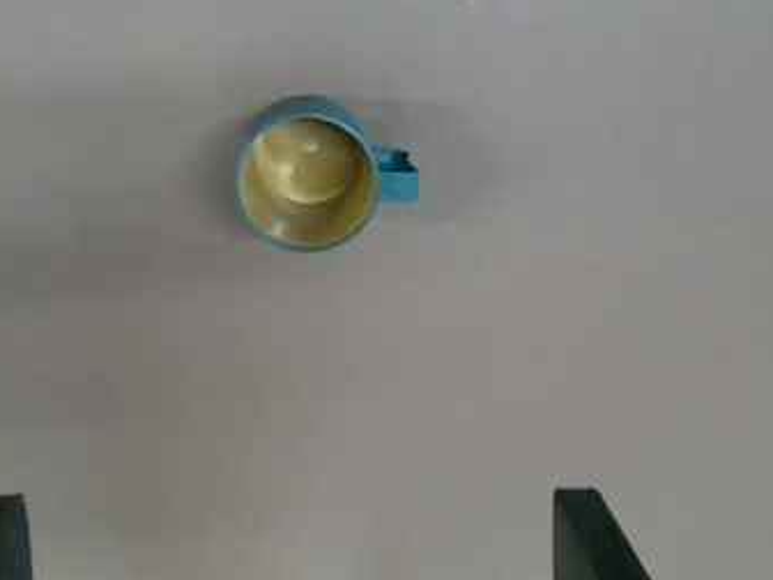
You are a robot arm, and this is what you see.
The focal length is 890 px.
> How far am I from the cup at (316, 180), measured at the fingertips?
My estimate: 43.5 centimetres.
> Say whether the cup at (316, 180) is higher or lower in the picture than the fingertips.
In the picture, the cup at (316, 180) appears higher than the fingertips.
